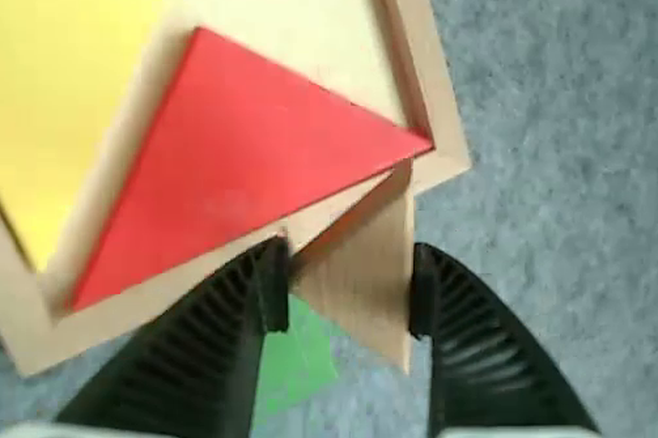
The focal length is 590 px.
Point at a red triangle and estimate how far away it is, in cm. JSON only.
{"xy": [249, 141], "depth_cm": 14.1}
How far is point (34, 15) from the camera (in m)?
0.121
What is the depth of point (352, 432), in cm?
17.4
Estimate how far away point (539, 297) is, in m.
0.196
